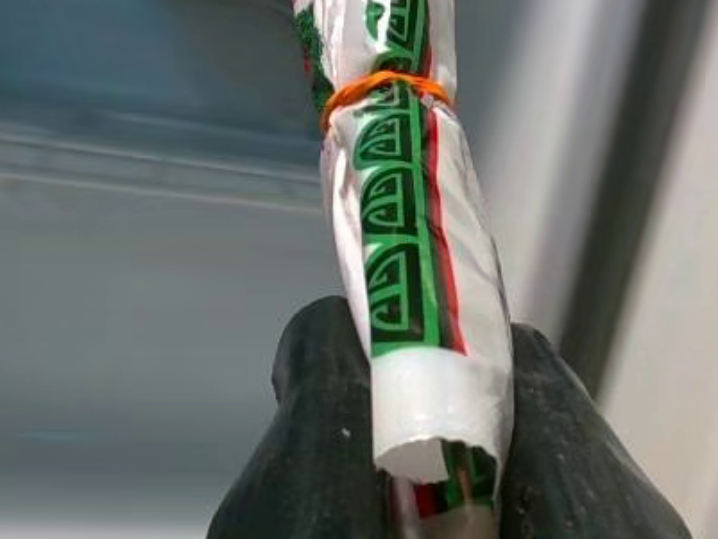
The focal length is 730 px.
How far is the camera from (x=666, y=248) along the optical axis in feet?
0.609

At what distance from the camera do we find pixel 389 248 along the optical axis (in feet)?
0.239

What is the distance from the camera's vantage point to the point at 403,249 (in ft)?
0.236

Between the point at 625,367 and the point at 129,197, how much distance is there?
0.243m

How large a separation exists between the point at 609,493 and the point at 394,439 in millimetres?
19

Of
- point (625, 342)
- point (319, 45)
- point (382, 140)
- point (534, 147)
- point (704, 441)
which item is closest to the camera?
point (382, 140)

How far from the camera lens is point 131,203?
1.154 feet

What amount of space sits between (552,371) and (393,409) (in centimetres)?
1.9

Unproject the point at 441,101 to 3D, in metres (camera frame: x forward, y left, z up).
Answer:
(0.100, -0.011, 0.023)

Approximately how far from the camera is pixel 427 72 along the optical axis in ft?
0.336

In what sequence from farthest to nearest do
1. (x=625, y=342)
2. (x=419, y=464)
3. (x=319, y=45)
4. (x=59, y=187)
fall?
(x=59, y=187) → (x=625, y=342) → (x=319, y=45) → (x=419, y=464)

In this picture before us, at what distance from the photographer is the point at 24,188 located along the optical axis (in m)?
0.343

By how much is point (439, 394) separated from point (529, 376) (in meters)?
0.012

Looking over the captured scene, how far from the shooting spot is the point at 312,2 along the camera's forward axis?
0.395 ft

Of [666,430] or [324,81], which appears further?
[666,430]

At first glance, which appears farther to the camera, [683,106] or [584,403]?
[683,106]

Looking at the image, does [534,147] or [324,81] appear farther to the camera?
[534,147]

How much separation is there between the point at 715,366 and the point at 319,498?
5.17 inches

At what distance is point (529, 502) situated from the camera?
0.202 feet

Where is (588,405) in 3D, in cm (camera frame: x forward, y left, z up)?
(7.0, -2.2, -1.3)

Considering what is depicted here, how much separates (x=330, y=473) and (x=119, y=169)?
1.059 feet

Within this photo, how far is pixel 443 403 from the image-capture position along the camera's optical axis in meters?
0.064

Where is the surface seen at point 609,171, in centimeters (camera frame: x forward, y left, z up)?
(21.7, -7.5, 2.9)
